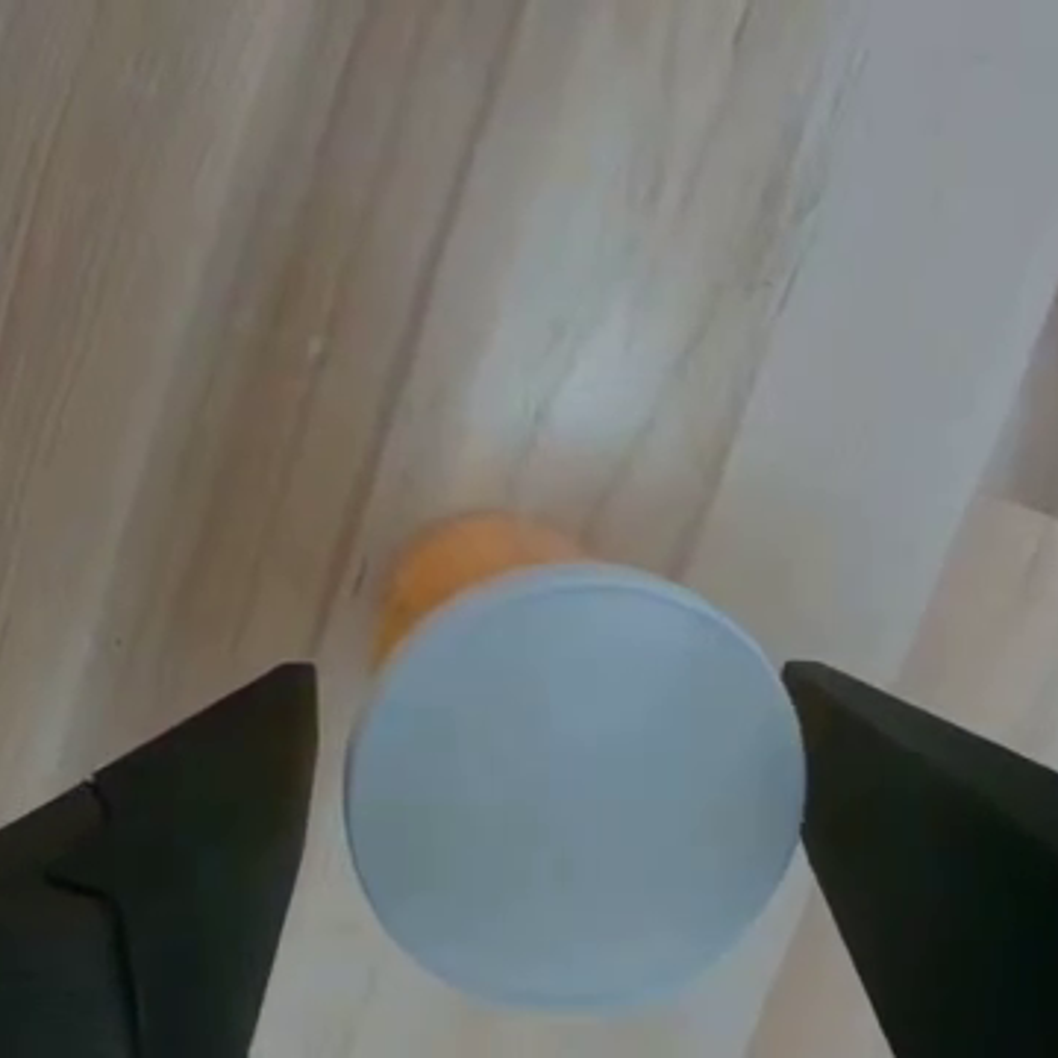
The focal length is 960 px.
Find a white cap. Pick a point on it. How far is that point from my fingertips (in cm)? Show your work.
Where the fingertips would meet: pixel (548, 697), depth ~ 10.9 cm
White cap: pixel (577, 765), depth ~ 9.1 cm
Forward = object depth - fingertip depth = 9.1 - 10.9 = -1.8 cm
Right of the fingertips ~ 0.1 cm
Down from the fingertips ~ 0.3 cm
Total distance = sqrt(forward**2 + right**2 + down**2) = sqrt((-1.8)**2 + 0.1**2 + 0.3**2) = 1.8 cm
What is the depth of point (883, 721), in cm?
8.6
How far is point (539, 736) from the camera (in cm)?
9.0
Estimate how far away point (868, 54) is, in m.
0.147
